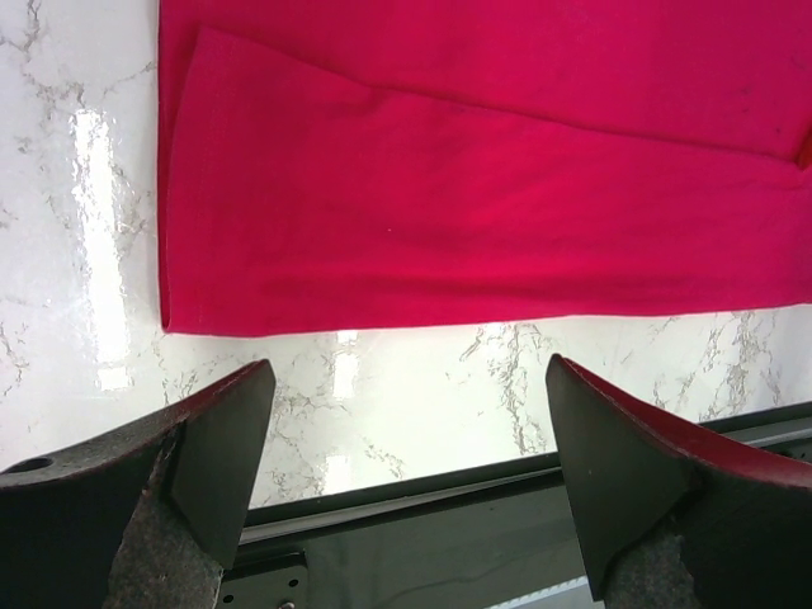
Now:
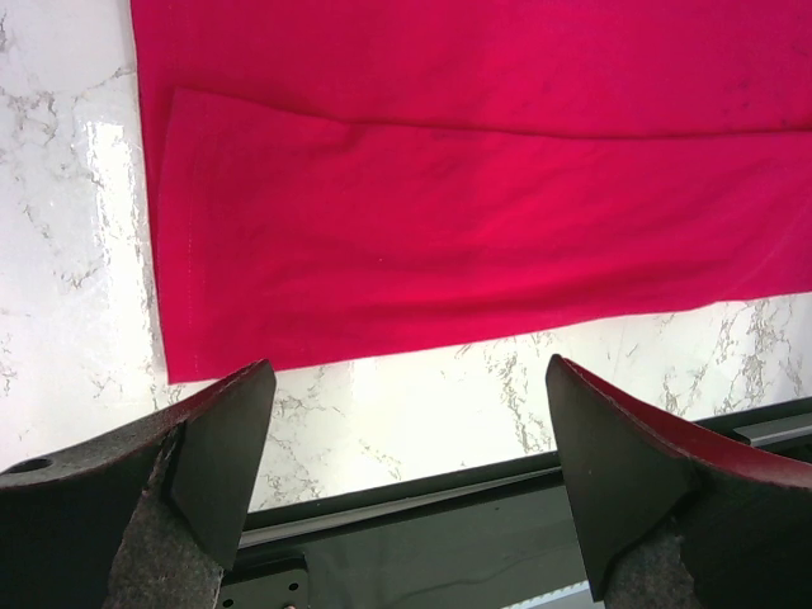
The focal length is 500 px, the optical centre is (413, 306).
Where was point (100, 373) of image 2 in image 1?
[110, 364]
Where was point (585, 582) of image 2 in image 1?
[576, 582]
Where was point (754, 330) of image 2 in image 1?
[739, 341]
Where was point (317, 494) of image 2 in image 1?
[320, 491]
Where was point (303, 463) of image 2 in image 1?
[308, 461]
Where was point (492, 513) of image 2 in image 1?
[487, 512]
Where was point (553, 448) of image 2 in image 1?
[550, 449]
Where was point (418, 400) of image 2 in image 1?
[422, 400]
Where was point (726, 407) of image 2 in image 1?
[710, 414]
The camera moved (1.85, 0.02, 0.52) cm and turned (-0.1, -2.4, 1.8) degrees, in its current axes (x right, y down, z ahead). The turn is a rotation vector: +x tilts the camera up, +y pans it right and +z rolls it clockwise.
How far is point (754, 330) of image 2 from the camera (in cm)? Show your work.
Match in image 1: (739, 341)
Lens distortion: small
Without the rotation = (739, 341) rotated by (0.1, 2.4, -1.8) degrees = (771, 330)
Parallax in x = 771 − 754 = 17 px
Pixels from centre = 771 − 413 = 358 px
Depth = (focal length × move right − pixels from centre × move ahead) ÷ parallax = (500 × 1.85 − 358 × 0.52) ÷ 17 = (925 − 186.16) ÷ 17 = 738.84 ÷ 17 = 43.5 cm
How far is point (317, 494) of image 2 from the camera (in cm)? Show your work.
Match in image 1: (320, 491)
Lens distortion: small
Without the rotation = (320, 491) rotated by (0.1, 2.4, -1.8) degrees = (347, 491)
Parallax in x = 347 − 317 = 30 px
Pixels from centre = 347 − 413 = -66 px
Depth = (focal length × move right − pixels from centre × move ahead) ÷ parallax = (500 × 1.85 − (-66) × 0.52) ÷ 30 = (925 − (-34.32)) ÷ 30 = 959.32 ÷ 30 = 32.0 cm
